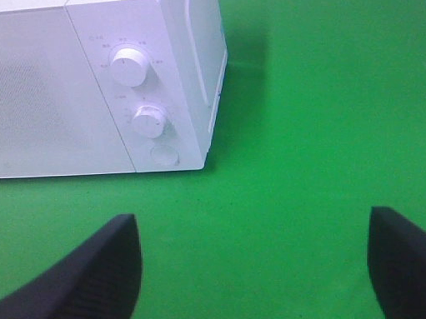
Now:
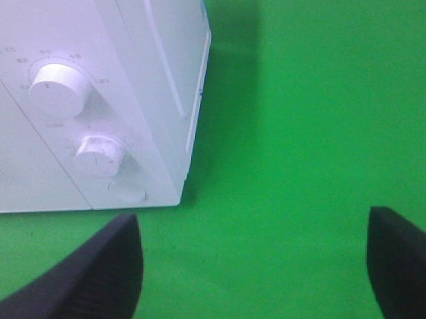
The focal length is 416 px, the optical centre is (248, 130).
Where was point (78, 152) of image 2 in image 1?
[135, 116]
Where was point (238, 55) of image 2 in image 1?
[249, 69]
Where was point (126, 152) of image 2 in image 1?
[167, 120]
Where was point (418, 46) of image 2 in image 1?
[393, 62]
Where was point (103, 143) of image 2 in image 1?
[153, 110]
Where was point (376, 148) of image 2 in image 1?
[357, 134]
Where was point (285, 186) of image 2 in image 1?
[285, 159]
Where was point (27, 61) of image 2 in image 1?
[109, 46]
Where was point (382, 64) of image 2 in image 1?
[364, 75]
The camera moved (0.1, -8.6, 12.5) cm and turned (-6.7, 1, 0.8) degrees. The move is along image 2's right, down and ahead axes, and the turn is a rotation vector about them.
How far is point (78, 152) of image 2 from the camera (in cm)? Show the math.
In image 1: (135, 116)
Lens distortion: small
Without the rotation = (135, 116) rotated by (6.7, -1, -0.8) degrees = (125, 68)
Parallax in y = 68 - 152 = -84 px
Pixels from centre = 68 - 130 = -62 px
Depth = (focal length * move down - pixels from centre * move ahead) / parallax = (416 * (-8.6) - (-62) * 12.5) / (-84) = (-3577.6 - (-775)) / (-84) = -2802.6 / (-84) = 33.4 cm
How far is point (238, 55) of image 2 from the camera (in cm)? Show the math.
In image 1: (249, 69)
Lens distortion: small
Without the rotation = (249, 69) rotated by (6.7, -1, -0.8) degrees = (240, 18)
Parallax in y = 18 - 55 = -37 px
Pixels from centre = 18 - 130 = -112 px
Depth = (focal length * move down - pixels from centre * move ahead) / parallax = (416 * (-8.6) - (-112) * 12.5) / (-37) = (-3577.6 - (-1400)) / (-37) = -2177.6 / (-37) = 58.9 cm
